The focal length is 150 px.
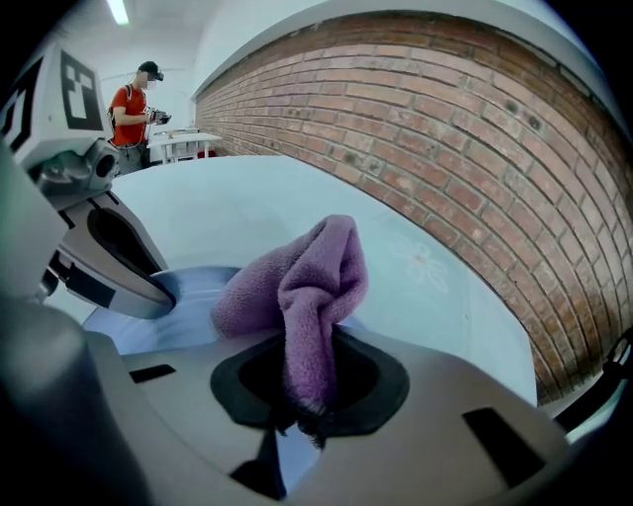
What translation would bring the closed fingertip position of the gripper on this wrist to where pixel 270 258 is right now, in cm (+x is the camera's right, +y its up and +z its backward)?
(-2.6, 4.7, -0.3)

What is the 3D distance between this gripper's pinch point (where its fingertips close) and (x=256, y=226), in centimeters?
15.6

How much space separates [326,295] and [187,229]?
0.679 feet

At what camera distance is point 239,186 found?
0.294m

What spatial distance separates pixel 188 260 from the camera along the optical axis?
138 mm

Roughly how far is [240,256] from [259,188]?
207mm

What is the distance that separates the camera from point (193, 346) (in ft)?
0.269

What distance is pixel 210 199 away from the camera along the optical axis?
0.234 meters

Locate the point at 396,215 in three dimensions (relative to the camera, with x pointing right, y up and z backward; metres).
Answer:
(0.230, 0.097, -0.389)

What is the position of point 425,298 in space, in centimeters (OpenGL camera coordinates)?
(16.3, -7.2, -18.5)

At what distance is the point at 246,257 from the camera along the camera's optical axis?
6.47 inches

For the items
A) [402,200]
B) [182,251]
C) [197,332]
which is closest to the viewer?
[197,332]

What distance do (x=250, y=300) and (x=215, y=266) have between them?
78mm

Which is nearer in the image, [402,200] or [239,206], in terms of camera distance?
[239,206]

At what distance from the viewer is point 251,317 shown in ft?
0.326

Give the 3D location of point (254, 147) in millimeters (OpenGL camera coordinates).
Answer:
(-398, 677, -834)

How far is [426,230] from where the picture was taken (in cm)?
37.8

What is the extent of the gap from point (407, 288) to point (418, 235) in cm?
21.8

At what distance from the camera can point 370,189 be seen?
0.459 m

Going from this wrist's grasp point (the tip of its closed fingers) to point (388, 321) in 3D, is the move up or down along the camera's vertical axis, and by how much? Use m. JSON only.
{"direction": "down", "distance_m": 0.026}

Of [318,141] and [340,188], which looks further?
[318,141]

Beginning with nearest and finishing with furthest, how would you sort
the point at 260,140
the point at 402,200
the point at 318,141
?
the point at 402,200 → the point at 318,141 → the point at 260,140

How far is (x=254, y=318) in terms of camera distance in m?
0.100

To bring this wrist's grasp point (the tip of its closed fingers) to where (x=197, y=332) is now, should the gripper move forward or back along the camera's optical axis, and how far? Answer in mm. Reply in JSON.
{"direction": "back", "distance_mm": 18}

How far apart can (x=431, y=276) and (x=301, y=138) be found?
69.7 cm

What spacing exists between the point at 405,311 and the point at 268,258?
0.171 metres

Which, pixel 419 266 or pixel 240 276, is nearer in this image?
pixel 240 276
